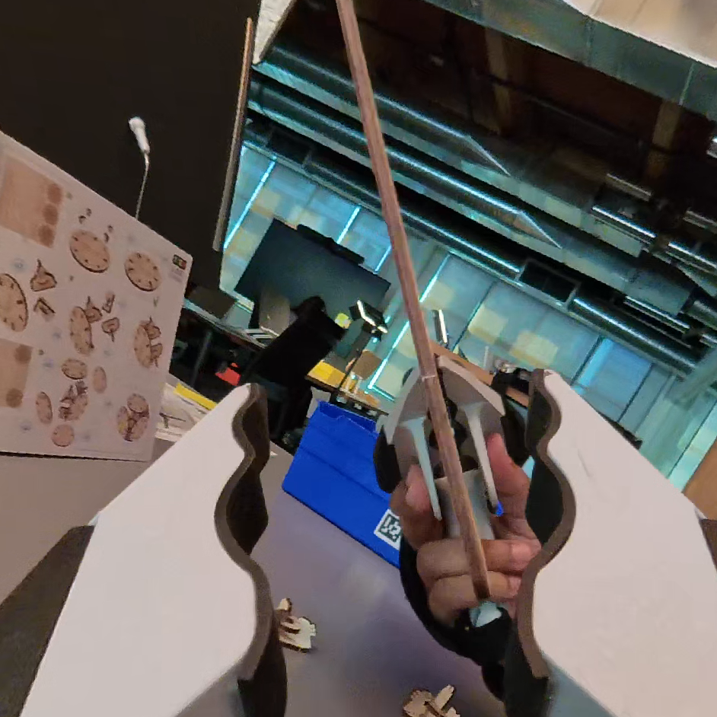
Q: Tell me if the point at (471, 135) is beyond 1000 centimetres from the camera. True or false?
A: false
Q: Is it the case that the point at (222, 61) is closer to the camera than the point at (468, 692)? True or false?
A: false
Q: Need depth of the point at (63, 350) from the camera.
A: 40.4 centimetres
Q: What's the camera depth reading for the point at (240, 15)?
A: 60.5 centimetres
Q: For this image, determine the depth of the point at (686, 705).
A: 5.9 centimetres
